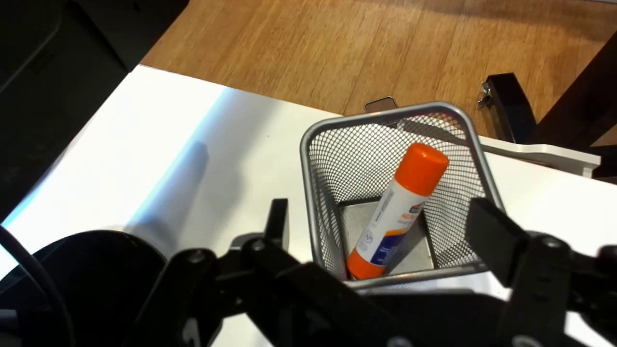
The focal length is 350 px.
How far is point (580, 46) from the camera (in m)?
1.241
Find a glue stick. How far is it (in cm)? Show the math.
Position in the image: (422, 165)
Endpoints: (378, 203), (412, 223)
Size in the image = √((412 - 378)² + (223 - 203)²) = 39 px
Physical size ≈ 2.5 cm
Depth = focal length × physical size / size in the image = 350 × 2.5 / 39 = 22.4 cm
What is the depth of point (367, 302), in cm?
8.3
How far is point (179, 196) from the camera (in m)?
0.326
